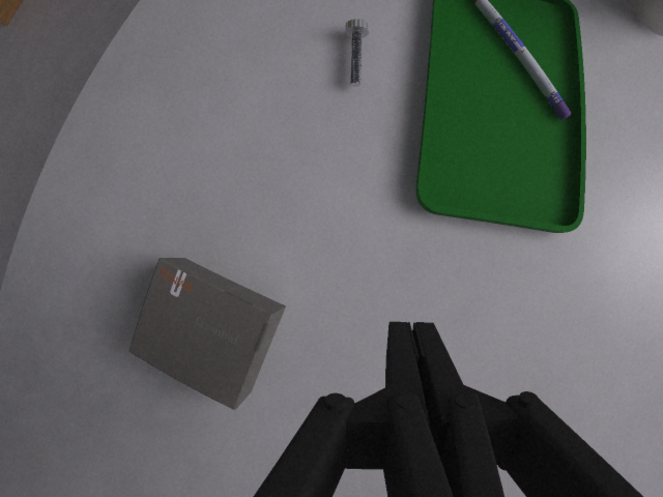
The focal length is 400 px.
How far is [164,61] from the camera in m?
0.230

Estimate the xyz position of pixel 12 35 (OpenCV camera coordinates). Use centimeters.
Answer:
(-112.7, -73.7, 94.8)

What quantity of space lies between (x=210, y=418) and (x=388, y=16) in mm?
270

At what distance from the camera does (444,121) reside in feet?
0.689

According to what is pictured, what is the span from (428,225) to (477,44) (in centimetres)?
11.7

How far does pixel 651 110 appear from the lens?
20.0cm

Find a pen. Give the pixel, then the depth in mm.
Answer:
(524,58), 199 mm

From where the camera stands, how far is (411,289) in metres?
0.213

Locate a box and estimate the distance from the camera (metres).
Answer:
[205,330], 0.189 metres

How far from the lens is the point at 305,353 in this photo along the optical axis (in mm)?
217

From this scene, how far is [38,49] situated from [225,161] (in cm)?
126.9

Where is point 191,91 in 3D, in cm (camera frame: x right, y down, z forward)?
(-8.9, -9.8, 22.7)

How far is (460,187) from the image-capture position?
20.9 cm

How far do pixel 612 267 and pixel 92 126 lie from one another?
1.152ft

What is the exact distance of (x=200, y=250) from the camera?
22.4cm

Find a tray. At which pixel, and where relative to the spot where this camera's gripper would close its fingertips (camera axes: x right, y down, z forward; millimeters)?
[503, 117], offset (74, -106, 83)

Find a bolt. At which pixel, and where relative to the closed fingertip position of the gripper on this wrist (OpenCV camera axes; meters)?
(356, 35), offset (-0.011, -0.153, 0.086)

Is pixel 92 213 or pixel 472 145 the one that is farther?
pixel 92 213

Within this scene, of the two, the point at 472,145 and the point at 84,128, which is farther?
the point at 84,128

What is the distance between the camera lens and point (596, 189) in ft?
0.668
